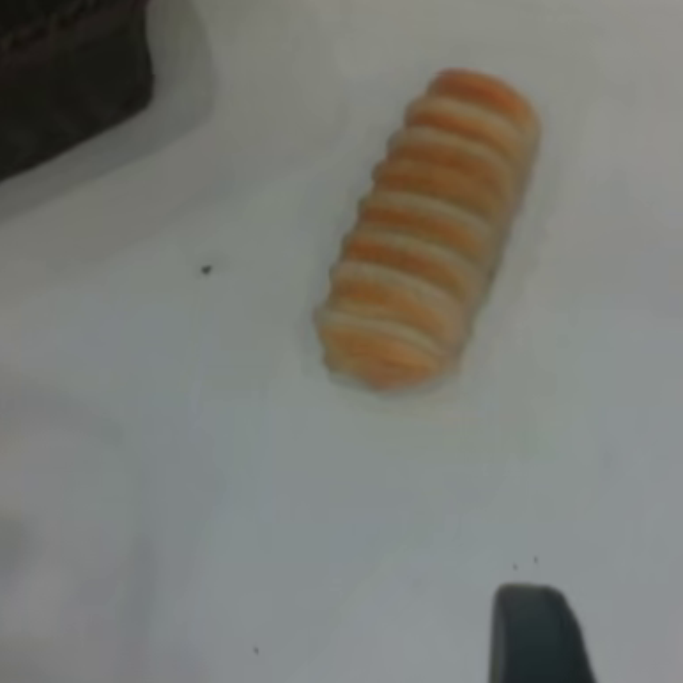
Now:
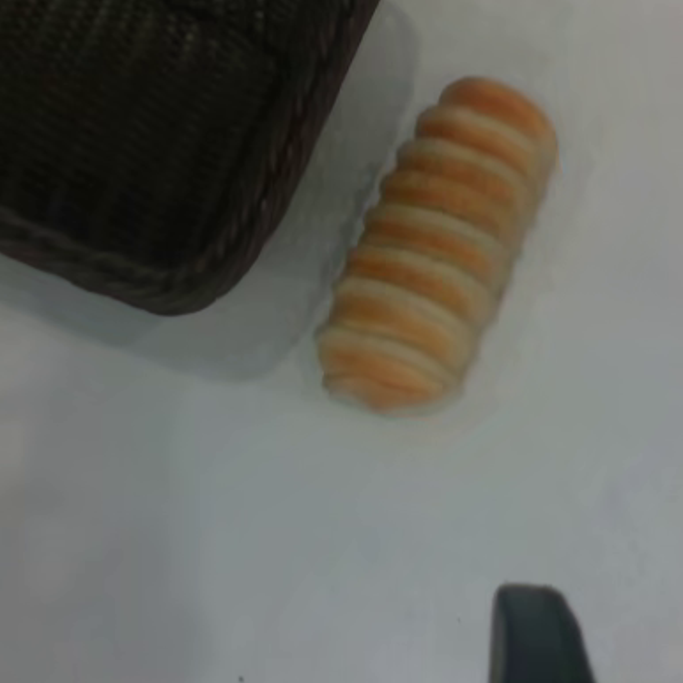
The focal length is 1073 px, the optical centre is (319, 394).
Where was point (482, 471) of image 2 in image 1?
[479, 444]
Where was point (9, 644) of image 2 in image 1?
[28, 628]
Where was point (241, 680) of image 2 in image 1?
[254, 652]
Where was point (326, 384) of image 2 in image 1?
[326, 362]
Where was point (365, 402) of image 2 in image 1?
[365, 383]
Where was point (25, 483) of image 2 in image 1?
[38, 473]
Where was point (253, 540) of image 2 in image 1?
[262, 519]
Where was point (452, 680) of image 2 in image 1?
[457, 644]
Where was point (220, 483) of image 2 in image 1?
[227, 466]
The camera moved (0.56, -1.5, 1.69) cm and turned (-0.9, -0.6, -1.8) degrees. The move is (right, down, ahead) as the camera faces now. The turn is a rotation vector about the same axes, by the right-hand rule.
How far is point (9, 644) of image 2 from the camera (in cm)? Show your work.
In image 1: (28, 628)
Lens distortion: small
Corrected for the turn = (28, 628) rotated by (0.9, 0.6, 1.8) degrees = (34, 601)
Disparity in y = 601 - 644 = -43 px
Pixels from centre = 601 - 394 = 207 px
Depth = (focal length * move down - pixels from centre * move ahead) / disparity = (1073 * (-1.5) - 207 * 1.69) / (-43) = (-1609.5 - 349.83) / (-43) = -1959.33 / (-43) = 45.6 cm
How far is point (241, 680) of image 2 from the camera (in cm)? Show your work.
In image 1: (254, 652)
Lens distortion: small
Corrected for the turn = (254, 652) rotated by (0.9, 0.6, 1.8) degrees = (258, 632)
Disparity in y = 632 - 680 = -48 px
Pixels from centre = 632 - 394 = 238 px
Depth = (focal length * move down - pixels from centre * move ahead) / disparity = (1073 * (-1.5) - 238 * 1.69) / (-48) = (-1609.5 - 402.22) / (-48) = -2011.72 / (-48) = 41.9 cm
